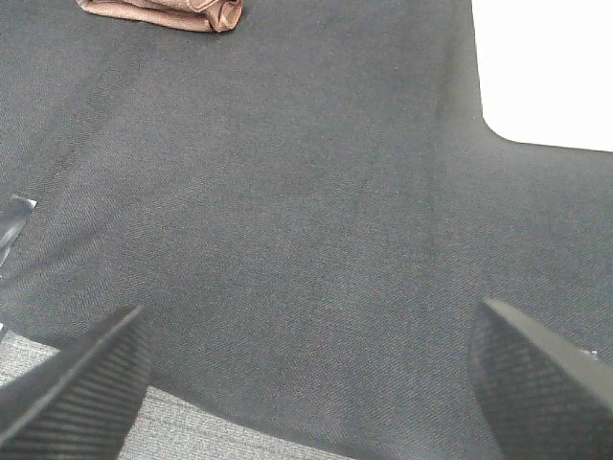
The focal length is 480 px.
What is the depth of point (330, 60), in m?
0.496
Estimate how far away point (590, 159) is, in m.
0.426
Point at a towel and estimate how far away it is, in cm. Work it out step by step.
Pixel: (164, 14)
Endpoints: (102, 16), (240, 16)
Span in pixels = 240 - 102 = 138 px
True span ≈ 15.0 cm
Distance from the camera = focal length · true span / span in pixels = 480 · 15.0 / 138 = 52.2 cm
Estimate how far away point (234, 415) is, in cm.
31.3
